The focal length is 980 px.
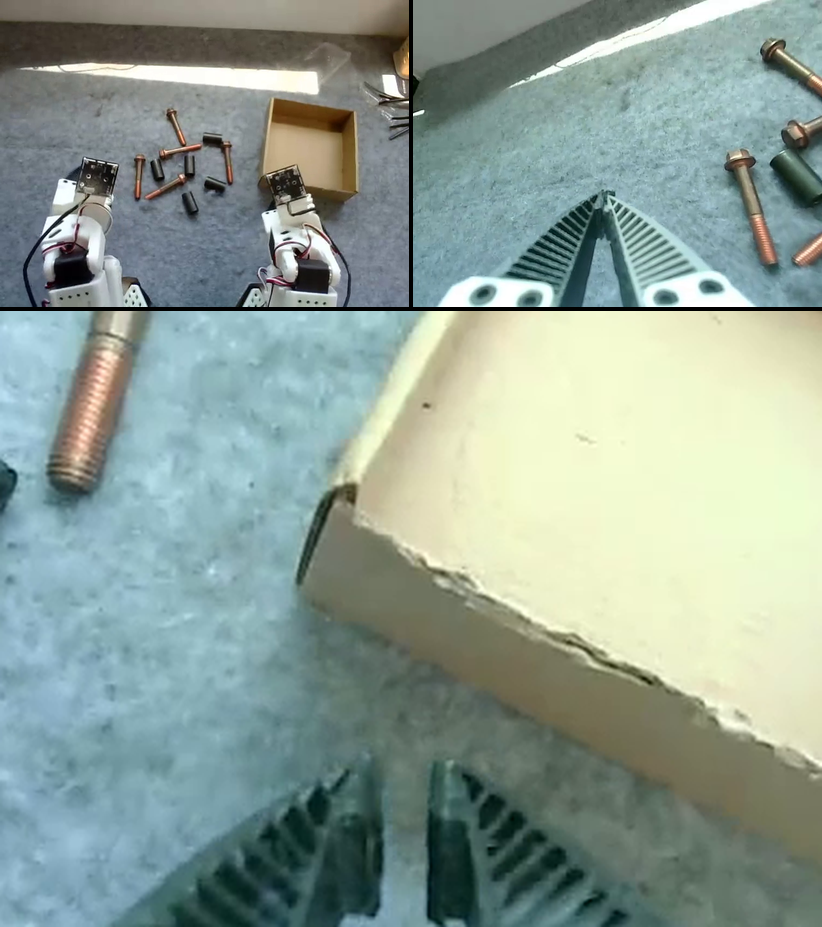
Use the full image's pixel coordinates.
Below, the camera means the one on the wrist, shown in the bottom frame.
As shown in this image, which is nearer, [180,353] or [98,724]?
[98,724]

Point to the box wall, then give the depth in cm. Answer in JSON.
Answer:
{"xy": [601, 681], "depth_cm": 15.7}

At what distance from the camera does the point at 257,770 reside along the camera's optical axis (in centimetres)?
18.1

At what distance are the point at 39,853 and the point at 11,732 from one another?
0.021 meters

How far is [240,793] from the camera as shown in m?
0.179

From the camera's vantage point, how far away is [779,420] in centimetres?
23.1

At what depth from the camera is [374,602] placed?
17.4cm

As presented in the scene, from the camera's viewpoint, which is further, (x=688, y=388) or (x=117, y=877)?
(x=688, y=388)

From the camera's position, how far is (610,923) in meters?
0.098

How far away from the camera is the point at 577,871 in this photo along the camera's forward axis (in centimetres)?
10.6

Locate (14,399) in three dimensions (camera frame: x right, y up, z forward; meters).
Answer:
(-0.075, 0.042, 0.189)

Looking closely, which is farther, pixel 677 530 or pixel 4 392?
pixel 677 530

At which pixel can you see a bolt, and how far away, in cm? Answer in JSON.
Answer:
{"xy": [127, 311], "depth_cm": 19.1}

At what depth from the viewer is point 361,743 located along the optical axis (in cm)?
18.6

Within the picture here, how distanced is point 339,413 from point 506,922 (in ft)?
0.430

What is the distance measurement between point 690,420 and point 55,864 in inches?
6.41

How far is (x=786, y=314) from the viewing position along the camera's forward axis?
241 mm

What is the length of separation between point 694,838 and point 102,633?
0.122 meters

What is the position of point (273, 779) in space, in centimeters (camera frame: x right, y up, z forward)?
(-2.5, -3.0, 18.1)
